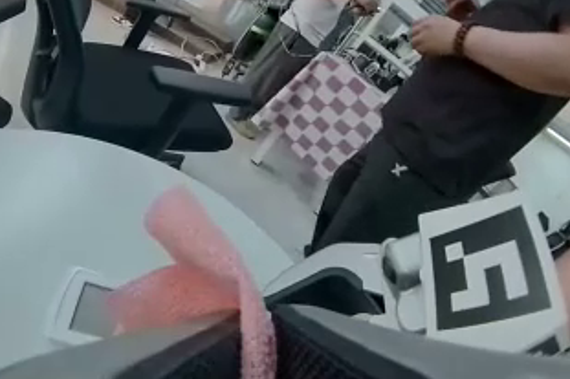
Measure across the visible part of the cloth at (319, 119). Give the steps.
Actual size ≈ 52.3 cm
Edges: (292, 147), (361, 77)
Size in pixels = √((361 - 292)² + (147 - 77)²) = 98 px
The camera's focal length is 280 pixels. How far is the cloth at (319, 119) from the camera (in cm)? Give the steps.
Depth = focal length · actual size / size in pixels = 280 · 52.3 / 98 = 149.4 cm
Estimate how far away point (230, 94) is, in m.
0.599
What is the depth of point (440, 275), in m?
0.121
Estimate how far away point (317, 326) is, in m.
0.085
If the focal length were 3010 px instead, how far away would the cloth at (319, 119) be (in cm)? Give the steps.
Depth = focal length · actual size / size in pixels = 3010 · 52.3 / 98 = 1606.4 cm
